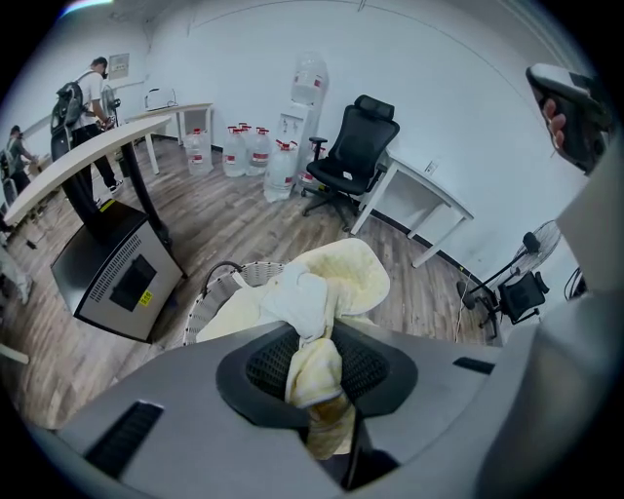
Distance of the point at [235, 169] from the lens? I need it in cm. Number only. 168.3
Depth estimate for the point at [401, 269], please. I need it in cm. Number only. 138.5
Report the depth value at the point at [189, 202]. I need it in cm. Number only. 126.9
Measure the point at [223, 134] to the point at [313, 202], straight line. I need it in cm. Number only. 211.4
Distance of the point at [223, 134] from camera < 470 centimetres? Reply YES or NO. YES
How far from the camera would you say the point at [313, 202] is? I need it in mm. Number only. 1778
